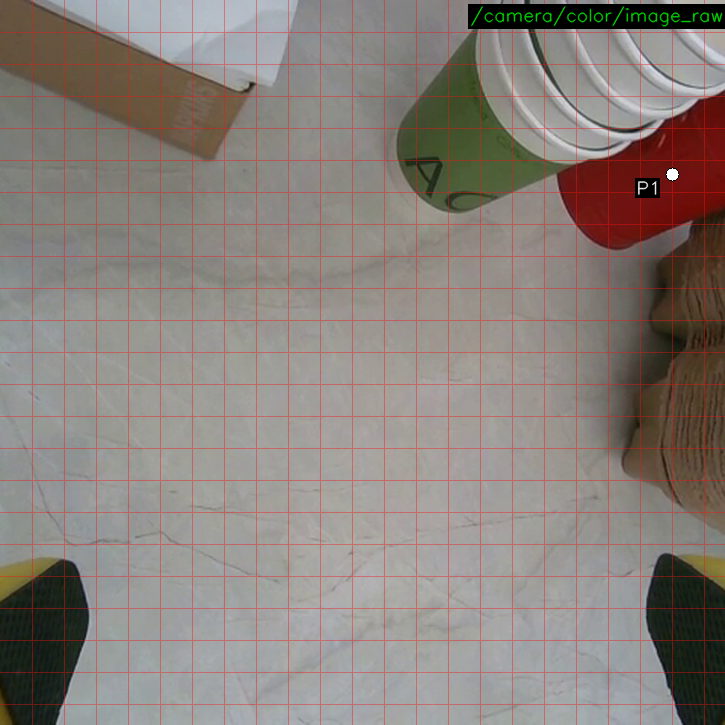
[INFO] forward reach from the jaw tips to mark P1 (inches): 11
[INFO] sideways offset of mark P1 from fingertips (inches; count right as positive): 7
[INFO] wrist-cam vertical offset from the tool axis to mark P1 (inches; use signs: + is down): -1
